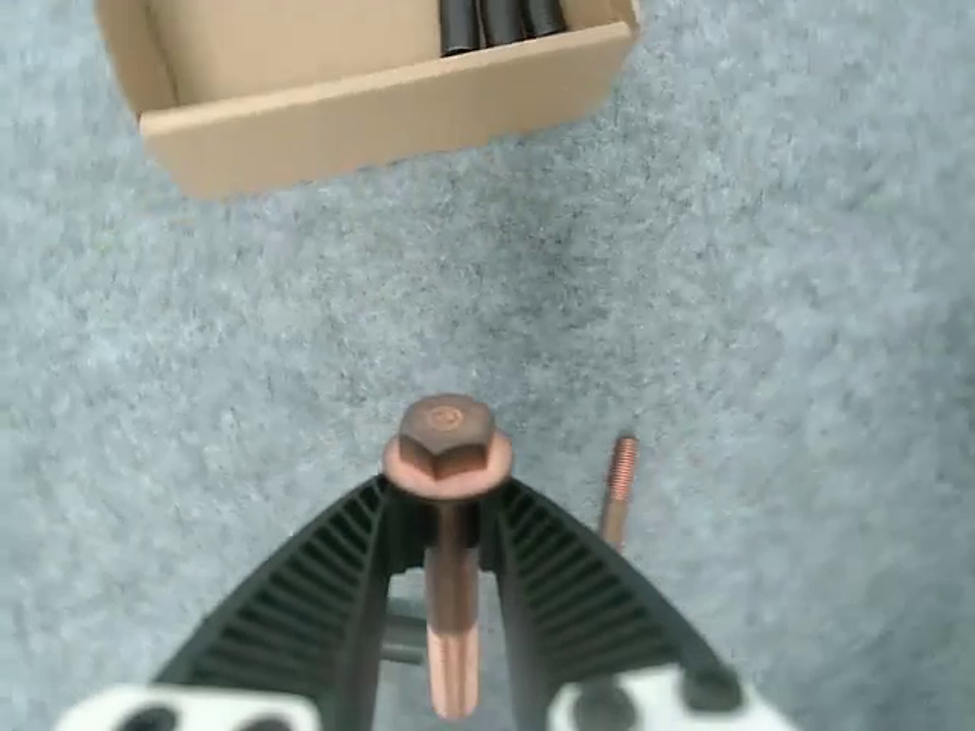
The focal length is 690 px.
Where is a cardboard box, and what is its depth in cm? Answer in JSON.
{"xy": [302, 61], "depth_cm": 31.7}
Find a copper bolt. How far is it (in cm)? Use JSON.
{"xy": [448, 456], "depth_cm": 11.4}
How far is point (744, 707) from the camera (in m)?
0.072
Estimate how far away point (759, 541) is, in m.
0.311
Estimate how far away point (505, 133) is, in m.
0.316
